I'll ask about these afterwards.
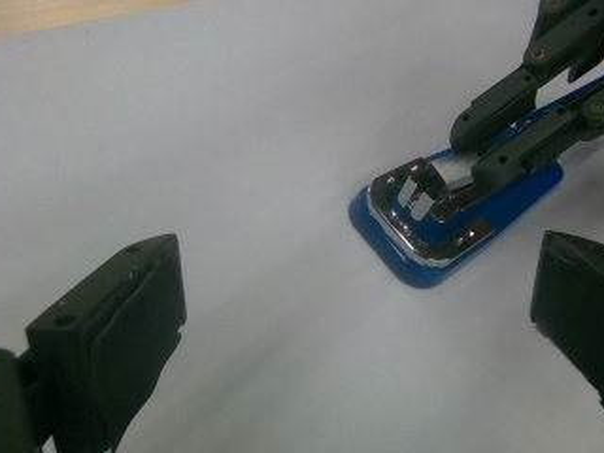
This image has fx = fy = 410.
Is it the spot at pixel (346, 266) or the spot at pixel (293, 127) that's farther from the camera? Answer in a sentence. From the camera's viewpoint, the farther of the spot at pixel (346, 266) and the spot at pixel (293, 127) is the spot at pixel (293, 127).
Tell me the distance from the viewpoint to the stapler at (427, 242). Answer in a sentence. The camera's distance to the stapler at (427, 242) comes out to 17.9 centimetres.
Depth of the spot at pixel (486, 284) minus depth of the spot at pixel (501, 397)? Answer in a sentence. The depth of the spot at pixel (486, 284) exceeds that of the spot at pixel (501, 397) by 3.0 centimetres.
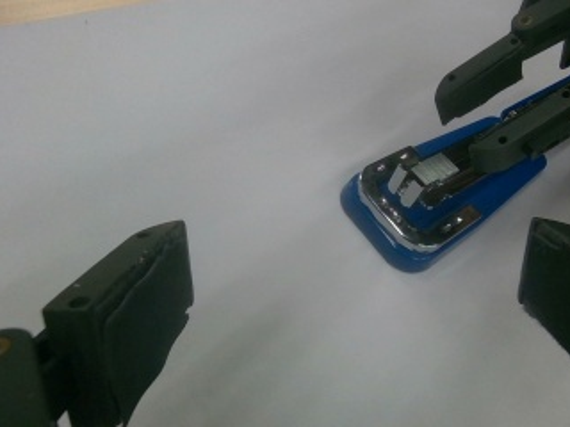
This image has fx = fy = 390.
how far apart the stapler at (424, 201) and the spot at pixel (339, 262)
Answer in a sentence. The direct distance between the stapler at (424, 201) and the spot at pixel (339, 262) works out to 4.7 centimetres.
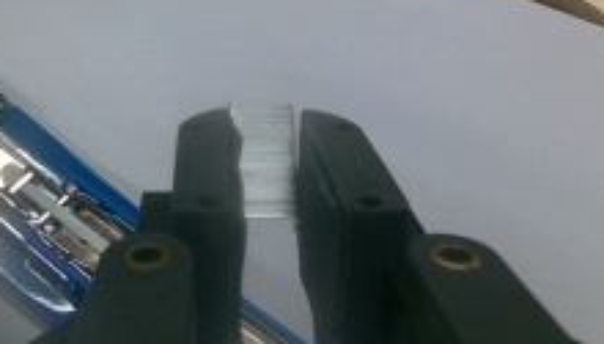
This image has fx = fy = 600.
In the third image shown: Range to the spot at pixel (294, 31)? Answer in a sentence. The spot at pixel (294, 31) has a depth from the camera of 27.5 centimetres.
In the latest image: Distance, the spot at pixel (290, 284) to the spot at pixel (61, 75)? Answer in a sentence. A straight line from the spot at pixel (290, 284) to the spot at pixel (61, 75) would be 13.6 centimetres long.
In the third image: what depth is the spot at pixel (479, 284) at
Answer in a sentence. The camera is separated from the spot at pixel (479, 284) by 6.9 centimetres.
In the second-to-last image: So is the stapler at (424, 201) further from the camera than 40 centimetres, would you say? No.
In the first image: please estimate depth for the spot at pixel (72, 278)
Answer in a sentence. The depth at the spot at pixel (72, 278) is 16.2 centimetres.
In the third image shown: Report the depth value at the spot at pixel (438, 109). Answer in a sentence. The spot at pixel (438, 109) sits 25.5 centimetres from the camera.
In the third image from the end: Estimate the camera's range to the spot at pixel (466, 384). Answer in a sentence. Along the camera's viewing axis, the spot at pixel (466, 384) is 16.3 centimetres out.
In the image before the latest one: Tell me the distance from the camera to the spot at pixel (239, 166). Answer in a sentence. Measured from the camera, the spot at pixel (239, 166) is 20.0 centimetres away.
